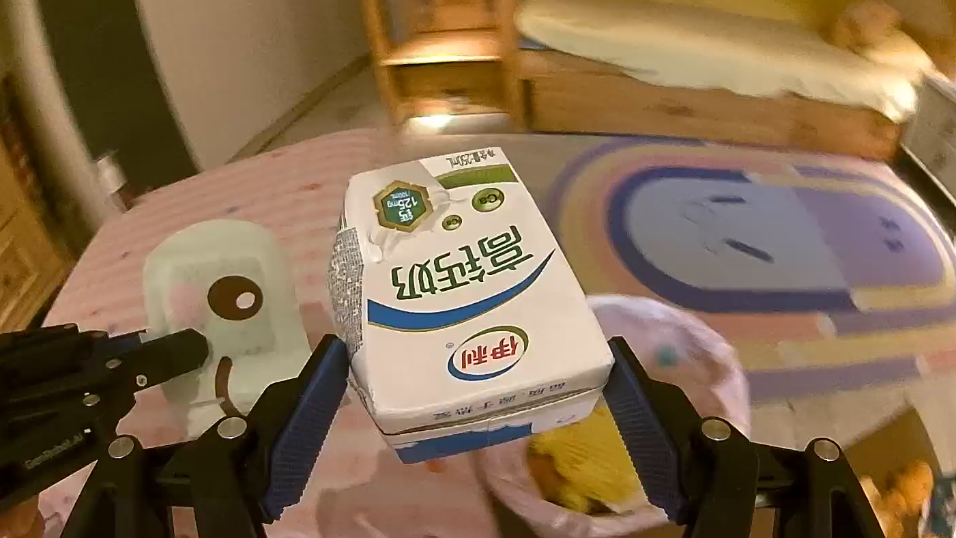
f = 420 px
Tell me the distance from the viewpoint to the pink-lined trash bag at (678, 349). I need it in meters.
0.417 m
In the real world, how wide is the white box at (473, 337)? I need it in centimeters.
6.8 cm
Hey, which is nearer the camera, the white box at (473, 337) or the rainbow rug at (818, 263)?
the white box
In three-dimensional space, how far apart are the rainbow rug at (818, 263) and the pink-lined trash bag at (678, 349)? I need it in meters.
0.692 m
